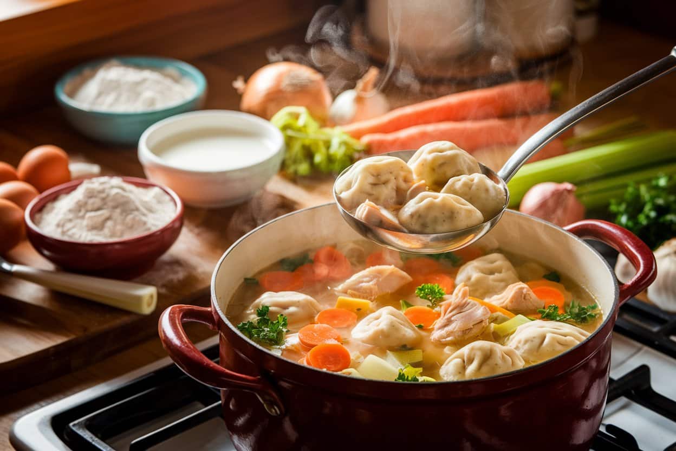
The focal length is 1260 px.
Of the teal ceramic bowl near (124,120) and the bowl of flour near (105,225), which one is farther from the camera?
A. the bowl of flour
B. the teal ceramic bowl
B
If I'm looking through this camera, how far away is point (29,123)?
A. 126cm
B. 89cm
A
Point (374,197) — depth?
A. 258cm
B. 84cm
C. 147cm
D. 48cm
B
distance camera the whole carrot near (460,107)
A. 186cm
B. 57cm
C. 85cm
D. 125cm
D
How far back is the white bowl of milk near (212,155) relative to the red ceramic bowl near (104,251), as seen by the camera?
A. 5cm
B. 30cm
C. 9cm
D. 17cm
D
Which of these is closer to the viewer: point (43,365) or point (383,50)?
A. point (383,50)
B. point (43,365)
B
